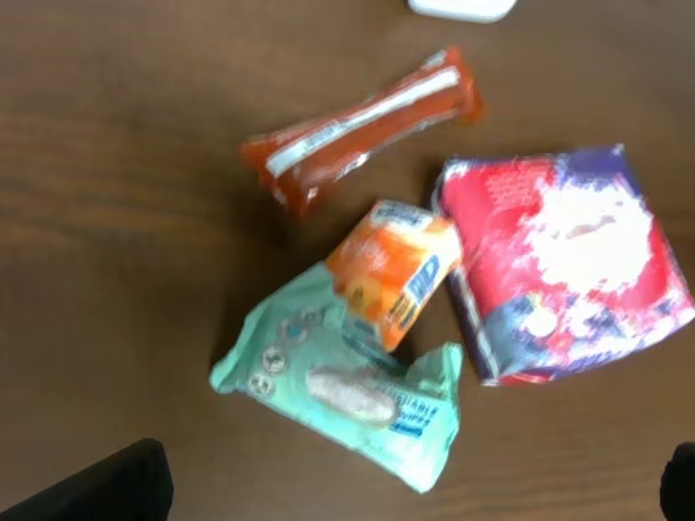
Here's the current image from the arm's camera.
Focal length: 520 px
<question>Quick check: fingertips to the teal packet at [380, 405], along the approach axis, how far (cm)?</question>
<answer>11.3 centimetres more.</answer>
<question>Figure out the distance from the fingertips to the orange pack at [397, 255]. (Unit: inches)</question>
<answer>Around 6.7 inches to the orange pack at [397, 255].</answer>
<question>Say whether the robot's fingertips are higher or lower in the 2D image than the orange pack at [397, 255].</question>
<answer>The robot's fingertips are lower in the 2D image.</answer>
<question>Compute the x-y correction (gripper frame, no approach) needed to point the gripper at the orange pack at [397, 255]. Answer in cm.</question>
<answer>The sideways and vertical offset from the gripper's axis to the orange pack at [397, 255] is 0.8 centimetres to the left and 2.7 centimetres down.</answer>
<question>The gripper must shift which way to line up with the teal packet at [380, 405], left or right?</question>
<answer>Left!</answer>
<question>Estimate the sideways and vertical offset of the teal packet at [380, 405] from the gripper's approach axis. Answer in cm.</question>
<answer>You'd move 1.5 centimetres to the left and 7.6 centimetres down.</answer>
